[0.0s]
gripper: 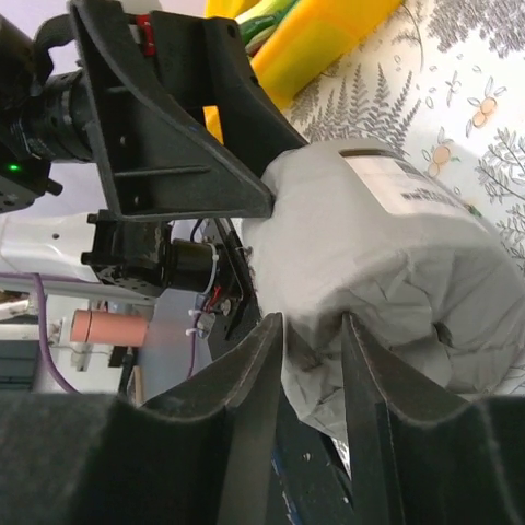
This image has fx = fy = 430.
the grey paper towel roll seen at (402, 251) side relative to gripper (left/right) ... right
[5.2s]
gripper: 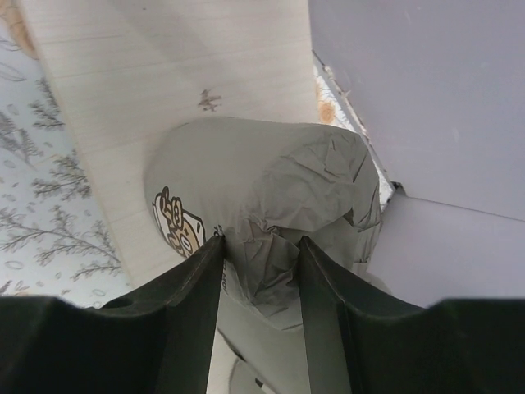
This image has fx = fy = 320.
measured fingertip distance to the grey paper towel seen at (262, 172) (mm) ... 35
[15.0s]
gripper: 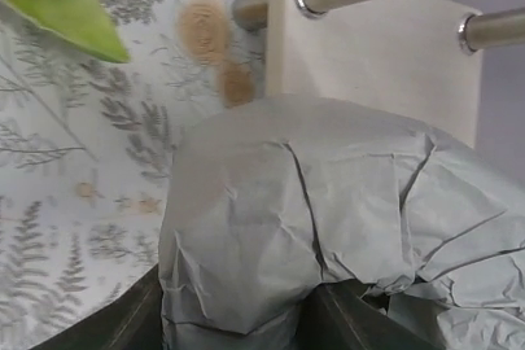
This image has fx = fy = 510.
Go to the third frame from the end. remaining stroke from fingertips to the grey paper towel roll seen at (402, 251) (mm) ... 12
